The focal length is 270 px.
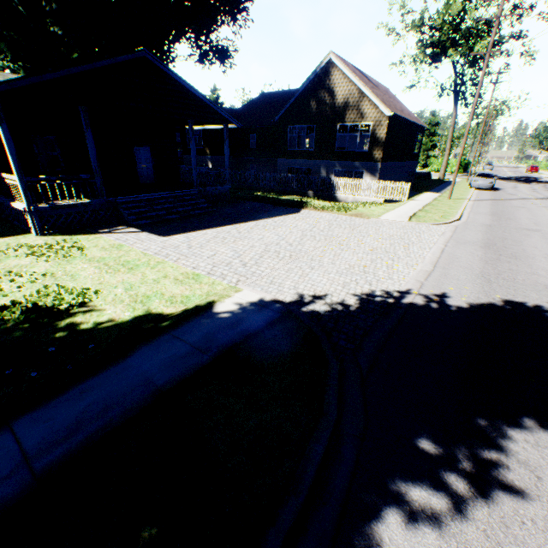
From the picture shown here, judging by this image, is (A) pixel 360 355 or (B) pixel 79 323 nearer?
(A) pixel 360 355

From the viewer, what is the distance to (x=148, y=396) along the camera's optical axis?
11.9 ft

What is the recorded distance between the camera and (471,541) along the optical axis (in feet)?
7.87

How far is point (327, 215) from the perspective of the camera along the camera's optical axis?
587 inches

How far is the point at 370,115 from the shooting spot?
21422 millimetres

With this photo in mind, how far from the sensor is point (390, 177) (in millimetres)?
25312

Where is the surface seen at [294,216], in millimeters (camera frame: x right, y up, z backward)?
(1111, 3060, -14508)

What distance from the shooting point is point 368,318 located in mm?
5582

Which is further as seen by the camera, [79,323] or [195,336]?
[79,323]

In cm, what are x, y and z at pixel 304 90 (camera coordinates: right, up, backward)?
(264, 1596, -2381)

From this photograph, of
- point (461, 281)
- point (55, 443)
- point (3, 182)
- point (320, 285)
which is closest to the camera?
point (55, 443)

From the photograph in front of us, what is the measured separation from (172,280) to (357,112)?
21843 mm

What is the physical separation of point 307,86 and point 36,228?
75.1 feet

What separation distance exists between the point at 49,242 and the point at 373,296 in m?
10.9

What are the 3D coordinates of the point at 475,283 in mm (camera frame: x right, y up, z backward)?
(5313, -259, -7219)

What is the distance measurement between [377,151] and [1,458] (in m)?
25.0

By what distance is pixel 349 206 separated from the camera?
55.1 feet

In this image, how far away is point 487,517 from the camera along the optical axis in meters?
2.56

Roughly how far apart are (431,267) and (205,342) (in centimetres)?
699

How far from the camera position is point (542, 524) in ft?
8.25

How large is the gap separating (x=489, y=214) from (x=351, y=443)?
18415 millimetres

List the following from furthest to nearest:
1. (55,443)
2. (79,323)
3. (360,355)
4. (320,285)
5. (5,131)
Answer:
(5,131) > (320,285) > (79,323) > (360,355) > (55,443)

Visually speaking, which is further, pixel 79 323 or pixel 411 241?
pixel 411 241
